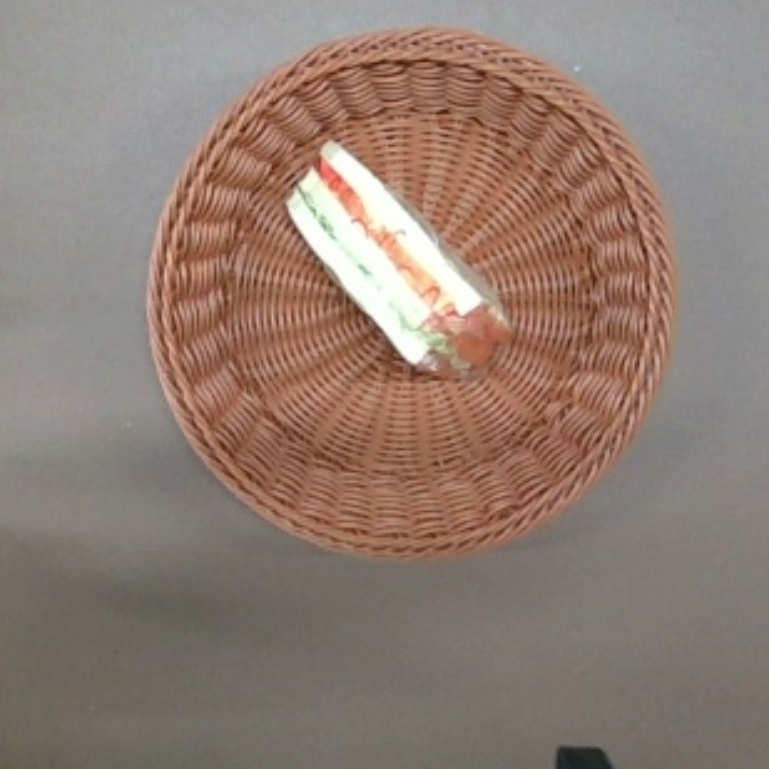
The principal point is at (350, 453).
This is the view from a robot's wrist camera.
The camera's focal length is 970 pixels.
Measured from the camera, what are the coordinates of the sandwich along x right, y down, z forward? Please use centimeters.
(2.3, -9.6, 48.6)
